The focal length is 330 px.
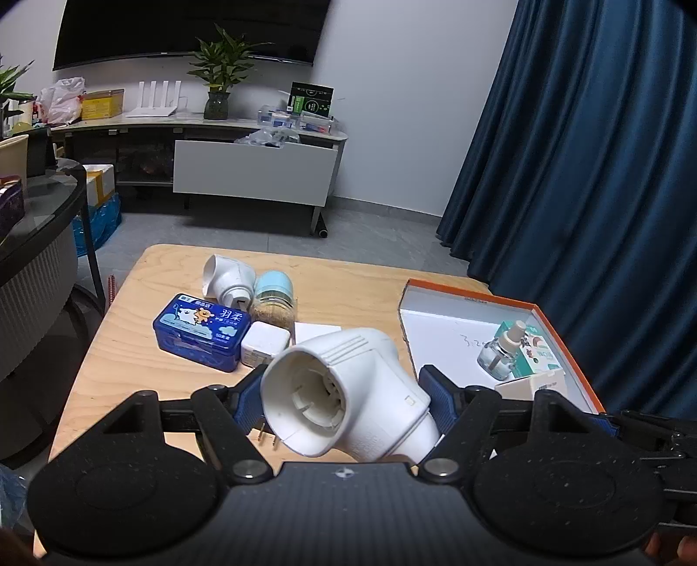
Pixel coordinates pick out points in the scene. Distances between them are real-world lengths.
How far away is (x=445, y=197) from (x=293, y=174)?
99.2 cm

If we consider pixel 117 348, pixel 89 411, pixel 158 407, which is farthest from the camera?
pixel 117 348

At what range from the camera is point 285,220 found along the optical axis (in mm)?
1413

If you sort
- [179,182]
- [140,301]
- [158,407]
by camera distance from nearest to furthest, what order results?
[158,407]
[140,301]
[179,182]

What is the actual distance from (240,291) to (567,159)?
3.881ft

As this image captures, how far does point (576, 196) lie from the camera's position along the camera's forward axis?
91.9 cm

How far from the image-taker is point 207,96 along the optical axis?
1.144 meters

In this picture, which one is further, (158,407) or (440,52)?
(440,52)

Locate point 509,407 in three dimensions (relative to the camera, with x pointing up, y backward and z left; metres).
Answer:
(-0.035, -0.090, -0.052)

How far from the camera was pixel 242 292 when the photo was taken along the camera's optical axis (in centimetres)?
31.9

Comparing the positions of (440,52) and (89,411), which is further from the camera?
(440,52)

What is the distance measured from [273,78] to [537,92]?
118.1 cm

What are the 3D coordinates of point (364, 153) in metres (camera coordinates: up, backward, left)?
(0.719, -1.510, -0.090)

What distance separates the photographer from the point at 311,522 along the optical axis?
0.044m

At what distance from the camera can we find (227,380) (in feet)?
0.891

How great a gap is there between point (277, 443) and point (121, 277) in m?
0.924

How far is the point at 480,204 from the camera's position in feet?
4.527

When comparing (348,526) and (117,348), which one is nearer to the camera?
(348,526)

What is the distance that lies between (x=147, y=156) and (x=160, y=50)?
0.513 meters

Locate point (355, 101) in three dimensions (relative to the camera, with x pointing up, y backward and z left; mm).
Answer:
(920, -1327, -42)

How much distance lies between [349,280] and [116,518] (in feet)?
1.392

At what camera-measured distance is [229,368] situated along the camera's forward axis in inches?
10.87

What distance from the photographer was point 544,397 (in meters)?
0.086
